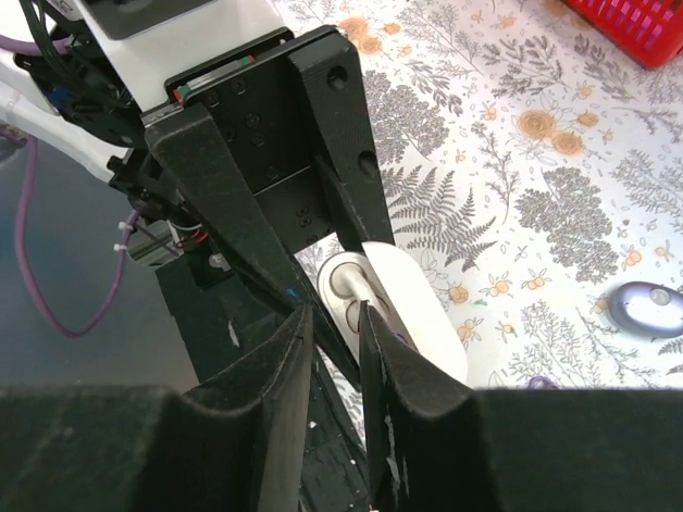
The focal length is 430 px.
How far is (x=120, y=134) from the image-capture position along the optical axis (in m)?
0.263

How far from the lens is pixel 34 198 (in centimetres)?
58.6

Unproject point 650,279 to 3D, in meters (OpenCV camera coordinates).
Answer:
(0.300, 0.023, 0.411)

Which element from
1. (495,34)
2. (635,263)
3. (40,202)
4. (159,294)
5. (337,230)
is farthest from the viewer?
(40,202)

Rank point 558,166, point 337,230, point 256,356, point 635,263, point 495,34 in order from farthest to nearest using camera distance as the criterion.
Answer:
point 495,34
point 558,166
point 635,263
point 337,230
point 256,356

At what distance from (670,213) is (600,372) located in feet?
0.591

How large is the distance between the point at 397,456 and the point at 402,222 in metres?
0.420

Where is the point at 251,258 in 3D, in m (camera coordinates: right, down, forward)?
(-0.033, 0.001, 0.156)

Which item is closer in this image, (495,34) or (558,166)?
(558,166)

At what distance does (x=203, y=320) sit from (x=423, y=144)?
325 millimetres

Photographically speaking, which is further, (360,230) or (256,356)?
(360,230)

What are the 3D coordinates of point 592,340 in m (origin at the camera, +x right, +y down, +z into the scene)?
(0.238, 0.081, 0.403)

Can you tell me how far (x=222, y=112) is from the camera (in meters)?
0.147

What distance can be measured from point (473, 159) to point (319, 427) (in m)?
0.336

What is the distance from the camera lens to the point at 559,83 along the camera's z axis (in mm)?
500

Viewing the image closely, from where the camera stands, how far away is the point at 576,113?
0.483m

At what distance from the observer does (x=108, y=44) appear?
0.129 m

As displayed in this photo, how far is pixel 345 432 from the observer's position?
416 millimetres

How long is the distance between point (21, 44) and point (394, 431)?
0.929 feet

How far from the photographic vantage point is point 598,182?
452 millimetres

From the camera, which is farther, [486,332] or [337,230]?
[486,332]

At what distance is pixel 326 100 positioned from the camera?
14.6 centimetres

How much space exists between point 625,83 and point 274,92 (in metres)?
0.501
